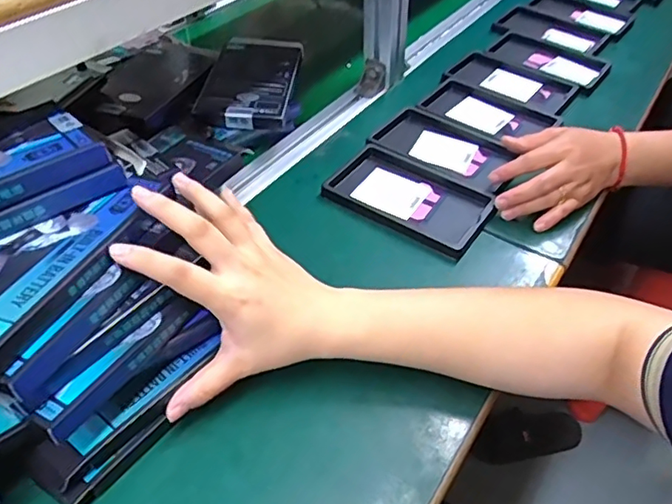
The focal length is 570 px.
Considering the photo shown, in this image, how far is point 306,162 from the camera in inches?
24.95

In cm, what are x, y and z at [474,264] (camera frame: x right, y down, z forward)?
(12.9, 1.1, 51.7)

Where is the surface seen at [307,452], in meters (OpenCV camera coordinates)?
(-0.019, 0.136, 0.385)

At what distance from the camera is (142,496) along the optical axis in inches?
14.68

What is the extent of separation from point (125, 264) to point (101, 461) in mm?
127

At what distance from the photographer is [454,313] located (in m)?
0.41

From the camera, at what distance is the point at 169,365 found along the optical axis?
1.328 feet

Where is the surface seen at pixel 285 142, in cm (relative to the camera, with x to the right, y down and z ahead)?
(-5.8, -12.8, 66.7)

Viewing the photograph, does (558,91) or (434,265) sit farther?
(558,91)

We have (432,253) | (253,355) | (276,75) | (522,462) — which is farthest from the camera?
(522,462)

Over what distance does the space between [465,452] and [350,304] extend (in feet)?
0.43

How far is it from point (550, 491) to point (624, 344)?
838 mm

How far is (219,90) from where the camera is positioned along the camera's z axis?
2.073ft

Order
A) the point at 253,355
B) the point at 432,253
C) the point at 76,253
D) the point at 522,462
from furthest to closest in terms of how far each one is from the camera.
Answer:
1. the point at 522,462
2. the point at 432,253
3. the point at 253,355
4. the point at 76,253

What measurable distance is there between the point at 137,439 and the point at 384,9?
0.55m

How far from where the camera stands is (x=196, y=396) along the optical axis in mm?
396

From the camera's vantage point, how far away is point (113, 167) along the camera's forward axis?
39.8 centimetres

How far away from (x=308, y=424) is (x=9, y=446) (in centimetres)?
18.1

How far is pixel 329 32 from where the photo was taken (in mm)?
1227

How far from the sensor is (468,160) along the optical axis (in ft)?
2.04

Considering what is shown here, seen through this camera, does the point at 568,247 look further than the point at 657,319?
Yes

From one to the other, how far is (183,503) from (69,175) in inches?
8.87

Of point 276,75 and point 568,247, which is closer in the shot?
point 568,247
